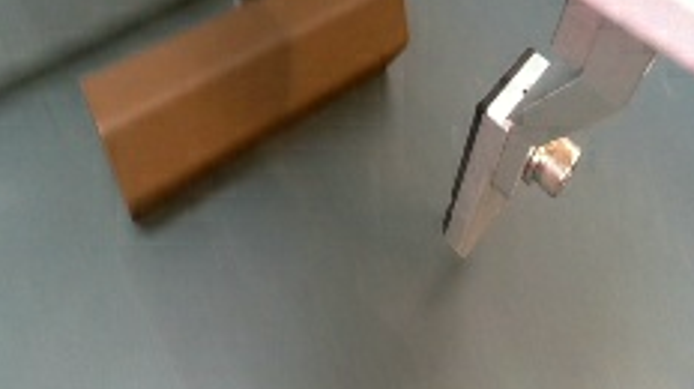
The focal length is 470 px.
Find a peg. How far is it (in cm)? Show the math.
Location: (243, 79)
Opposite edges: (109, 148), (403, 1)
Size in pixels = sqrt((403 - 109)**2 + (148 - 1)**2) = 329 px
True size ~ 9.9 cm
Depth = focal length * true size / size in pixels = 470 * 9.9 / 329 = 14.1 cm
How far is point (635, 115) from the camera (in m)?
0.17
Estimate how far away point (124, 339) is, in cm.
12.1
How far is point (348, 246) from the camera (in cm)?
13.9
